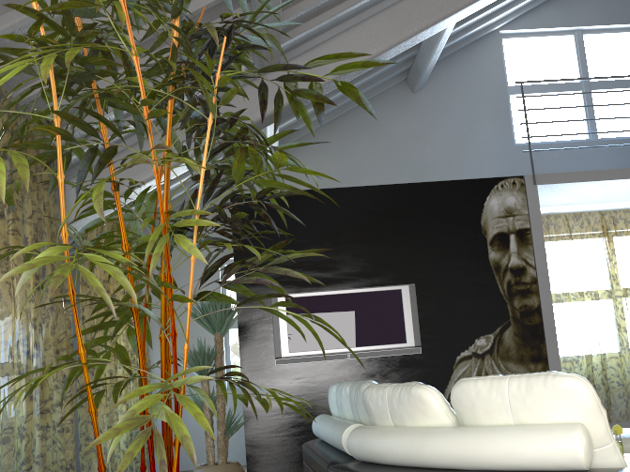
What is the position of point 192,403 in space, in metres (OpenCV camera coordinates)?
(-0.25, 0.34, 1.72)

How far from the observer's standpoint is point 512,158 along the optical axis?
32.1ft

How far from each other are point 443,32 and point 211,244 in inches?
258

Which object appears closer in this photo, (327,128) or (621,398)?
(327,128)

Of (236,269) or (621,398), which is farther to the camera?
(621,398)

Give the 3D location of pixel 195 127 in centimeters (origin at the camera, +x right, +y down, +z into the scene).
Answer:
(-31, -29, 218)

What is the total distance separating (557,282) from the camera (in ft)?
45.8

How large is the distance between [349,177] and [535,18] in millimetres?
3085

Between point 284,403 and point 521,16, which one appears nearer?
point 284,403

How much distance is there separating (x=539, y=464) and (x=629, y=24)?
361 inches

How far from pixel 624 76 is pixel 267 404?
6979mm

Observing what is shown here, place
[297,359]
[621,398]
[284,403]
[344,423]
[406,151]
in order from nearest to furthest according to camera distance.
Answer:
[284,403], [344,423], [297,359], [406,151], [621,398]

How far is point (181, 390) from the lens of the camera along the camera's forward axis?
1.93 meters

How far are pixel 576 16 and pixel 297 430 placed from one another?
6188 millimetres

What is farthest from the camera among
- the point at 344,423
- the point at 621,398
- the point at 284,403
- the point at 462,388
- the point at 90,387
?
the point at 621,398

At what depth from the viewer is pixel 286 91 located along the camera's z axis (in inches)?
80.0

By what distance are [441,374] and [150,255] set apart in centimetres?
577

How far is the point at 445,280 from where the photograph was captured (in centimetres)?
779

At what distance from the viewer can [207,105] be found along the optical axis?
2098 millimetres

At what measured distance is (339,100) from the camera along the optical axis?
9257mm

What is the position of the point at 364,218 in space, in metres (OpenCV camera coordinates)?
(0.47, -0.17, 7.86)

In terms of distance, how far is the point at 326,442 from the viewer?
4.11m

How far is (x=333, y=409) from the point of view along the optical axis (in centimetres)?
418
